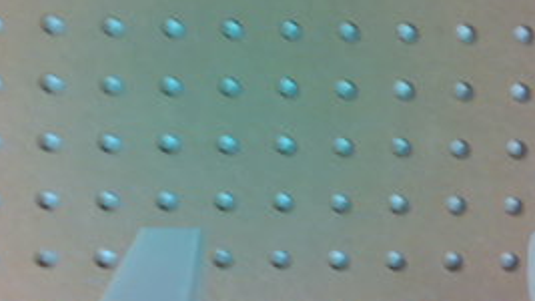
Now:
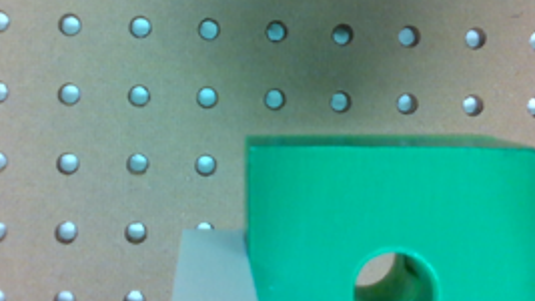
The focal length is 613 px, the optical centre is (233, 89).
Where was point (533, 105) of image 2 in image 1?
out of view
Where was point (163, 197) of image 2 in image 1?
out of view
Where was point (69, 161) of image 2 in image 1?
out of view
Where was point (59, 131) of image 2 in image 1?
out of view
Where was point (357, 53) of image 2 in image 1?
out of view
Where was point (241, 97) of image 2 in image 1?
out of view
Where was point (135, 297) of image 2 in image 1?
out of view
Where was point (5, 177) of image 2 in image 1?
out of view
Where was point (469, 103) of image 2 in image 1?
out of view
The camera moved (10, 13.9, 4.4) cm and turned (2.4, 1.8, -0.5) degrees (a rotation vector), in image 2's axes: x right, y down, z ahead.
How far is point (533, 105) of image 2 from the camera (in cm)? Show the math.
In image 1: out of view, so can't triangulate
Estimated depth ≈ 24.1 cm
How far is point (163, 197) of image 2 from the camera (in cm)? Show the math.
In image 1: out of view, so can't triangulate
Estimated depth ≈ 23.2 cm
